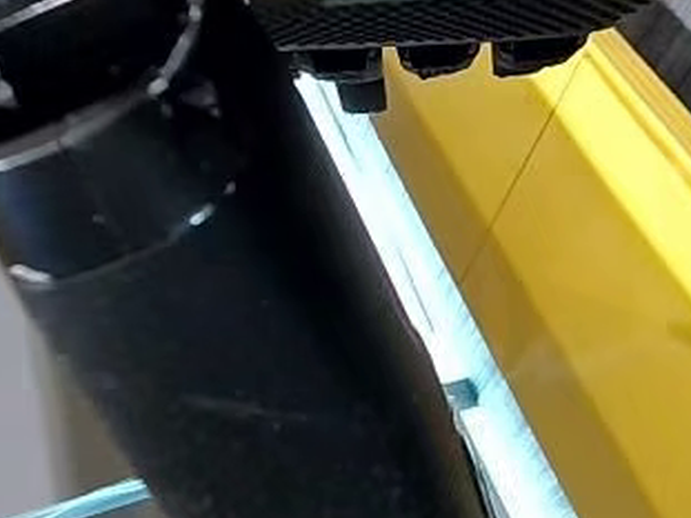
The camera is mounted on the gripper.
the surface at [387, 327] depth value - 6.9cm.
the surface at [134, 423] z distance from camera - 6.4cm.
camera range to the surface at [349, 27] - 7.3cm.
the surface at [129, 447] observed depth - 6.7cm.
